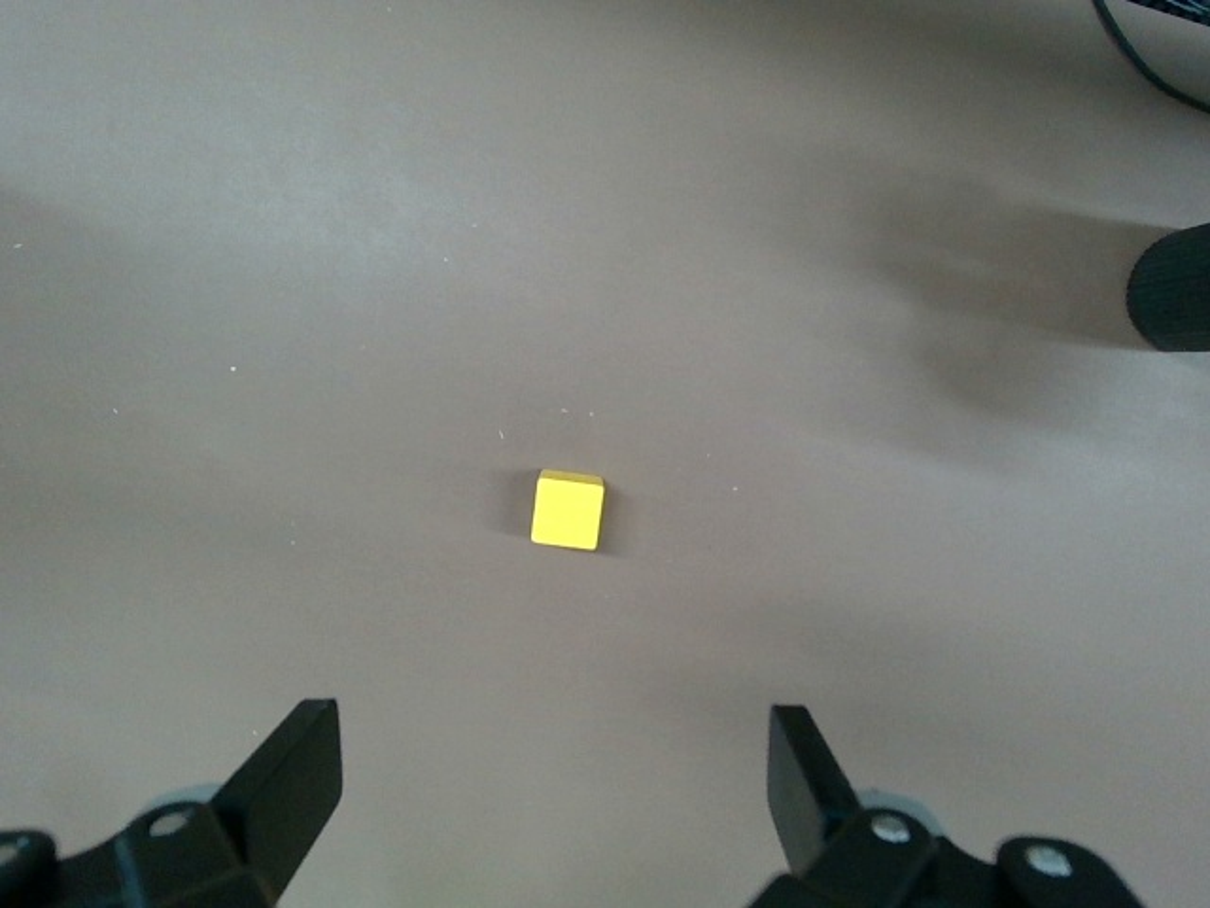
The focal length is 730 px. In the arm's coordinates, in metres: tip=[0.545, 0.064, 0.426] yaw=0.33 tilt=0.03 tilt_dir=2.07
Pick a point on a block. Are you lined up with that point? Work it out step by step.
Block: pixel (570, 513)
Going straight down, the gripper lands at: (592, 490)
Error right in the picture ≈ -0.018 m
Error up in the picture ≈ -0.017 m
Picture right, in the arm's axes = (cos(yaw), sin(yaw)) = (cos(0.33), sin(0.33)) = (0.946, 0.324)
Picture up, in the arm's axes = (-sin(yaw), cos(yaw)) = (-0.324, 0.946)
Move = error right · picture right + error up · picture up = -0.018 · (0.946, 0.324) + (-0.017) · (-0.324, 0.946) = (-0.012, -0.022) m
Target = tip + move = (0.545, 0.064) + (-0.012, -0.022) = (0.533, 0.042) m
Distance to move = √((-0.012)² + (-0.022)²) = 0.025 m
Lined up (within 0.02 m)? 0.025 ≥ 0.02, so no
